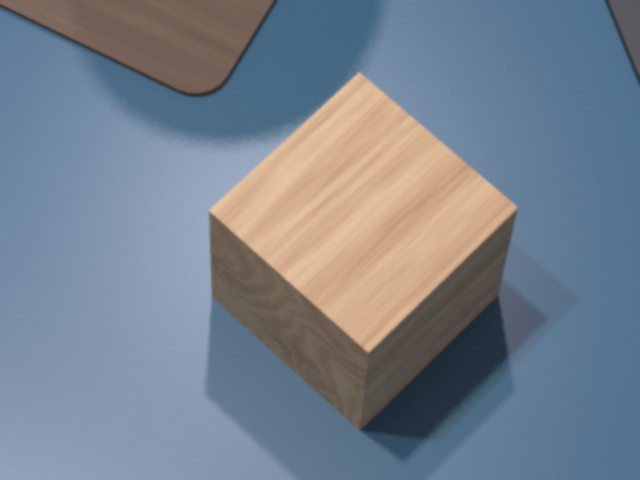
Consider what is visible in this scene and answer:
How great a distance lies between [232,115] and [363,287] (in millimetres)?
102

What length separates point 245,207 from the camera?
0.663 m

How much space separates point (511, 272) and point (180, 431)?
0.103m

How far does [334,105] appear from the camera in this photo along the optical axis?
0.675m

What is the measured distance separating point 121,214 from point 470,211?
0.112 meters

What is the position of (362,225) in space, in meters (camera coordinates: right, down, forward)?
(0.011, -0.004, 0.661)

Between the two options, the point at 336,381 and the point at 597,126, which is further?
the point at 597,126

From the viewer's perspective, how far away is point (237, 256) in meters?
0.671

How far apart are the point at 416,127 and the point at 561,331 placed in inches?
3.10

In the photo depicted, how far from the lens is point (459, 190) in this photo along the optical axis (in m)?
0.666

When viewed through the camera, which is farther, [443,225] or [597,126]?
[597,126]

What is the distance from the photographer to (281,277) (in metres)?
0.656

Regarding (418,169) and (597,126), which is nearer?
(418,169)

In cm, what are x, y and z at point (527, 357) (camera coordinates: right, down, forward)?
(5.7, 3.2, 70.8)

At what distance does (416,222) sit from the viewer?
66.2 centimetres

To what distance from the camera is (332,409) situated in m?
0.700

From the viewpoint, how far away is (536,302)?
715 millimetres

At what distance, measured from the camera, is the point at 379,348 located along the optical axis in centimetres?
65.3

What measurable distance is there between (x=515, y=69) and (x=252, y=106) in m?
0.077

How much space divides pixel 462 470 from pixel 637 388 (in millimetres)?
54

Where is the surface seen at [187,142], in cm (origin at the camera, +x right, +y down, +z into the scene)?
(-3.8, -2.8, 73.3)
